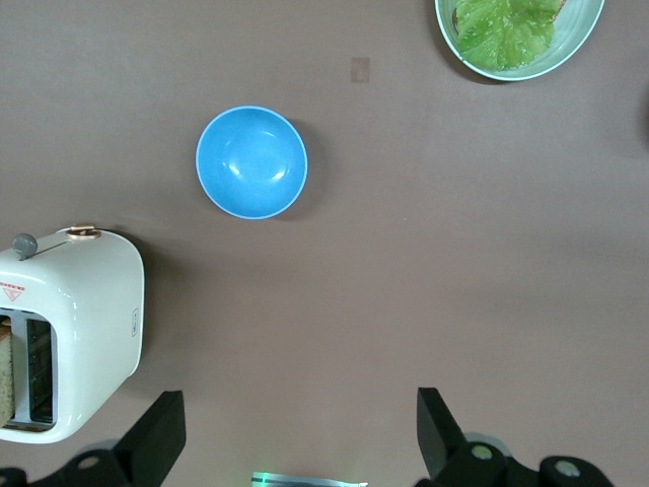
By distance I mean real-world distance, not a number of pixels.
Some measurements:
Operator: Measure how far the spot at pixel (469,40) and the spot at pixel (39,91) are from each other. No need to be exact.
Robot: approx. 21 inches
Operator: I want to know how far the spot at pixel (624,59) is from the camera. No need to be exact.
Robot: approx. 19 inches
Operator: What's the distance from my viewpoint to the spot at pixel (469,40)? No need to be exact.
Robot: approx. 18 inches
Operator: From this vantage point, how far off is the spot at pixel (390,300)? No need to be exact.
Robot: approx. 23 inches
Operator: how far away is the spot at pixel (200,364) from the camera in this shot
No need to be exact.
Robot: approx. 24 inches
